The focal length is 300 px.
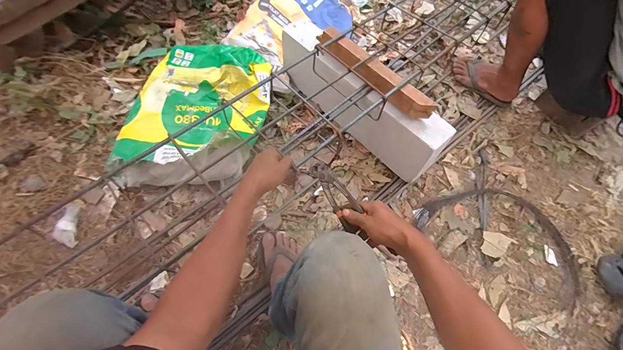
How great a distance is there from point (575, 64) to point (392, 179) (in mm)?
580

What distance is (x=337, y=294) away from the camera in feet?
1.047

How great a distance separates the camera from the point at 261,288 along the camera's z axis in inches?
30.40

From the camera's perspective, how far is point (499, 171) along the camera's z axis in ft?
3.115

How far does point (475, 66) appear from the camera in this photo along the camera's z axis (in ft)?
3.547

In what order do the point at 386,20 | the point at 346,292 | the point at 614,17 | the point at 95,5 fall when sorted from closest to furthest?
the point at 346,292, the point at 614,17, the point at 95,5, the point at 386,20

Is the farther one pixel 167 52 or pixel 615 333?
pixel 167 52

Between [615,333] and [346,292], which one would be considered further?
[615,333]

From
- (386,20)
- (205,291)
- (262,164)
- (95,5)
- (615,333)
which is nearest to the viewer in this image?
(205,291)

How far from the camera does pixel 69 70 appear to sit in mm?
962

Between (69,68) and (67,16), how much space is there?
0.179 m

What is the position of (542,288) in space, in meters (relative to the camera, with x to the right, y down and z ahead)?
(0.608, 0.299, 0.792)

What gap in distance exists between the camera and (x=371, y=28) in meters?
1.176

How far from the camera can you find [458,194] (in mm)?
914

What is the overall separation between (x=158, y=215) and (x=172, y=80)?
0.413 m

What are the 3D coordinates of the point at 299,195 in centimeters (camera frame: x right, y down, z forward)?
(-3.4, 6.0, 88.4)

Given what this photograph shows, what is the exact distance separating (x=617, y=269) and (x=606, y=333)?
16.4 centimetres

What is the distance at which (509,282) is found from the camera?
31.59 inches

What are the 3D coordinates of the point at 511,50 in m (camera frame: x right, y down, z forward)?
(0.561, -0.351, 0.845)

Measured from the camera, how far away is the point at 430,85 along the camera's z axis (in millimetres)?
1095

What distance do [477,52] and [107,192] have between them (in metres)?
1.347

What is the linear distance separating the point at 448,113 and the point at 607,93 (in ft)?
1.296

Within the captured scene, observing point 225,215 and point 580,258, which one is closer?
point 225,215
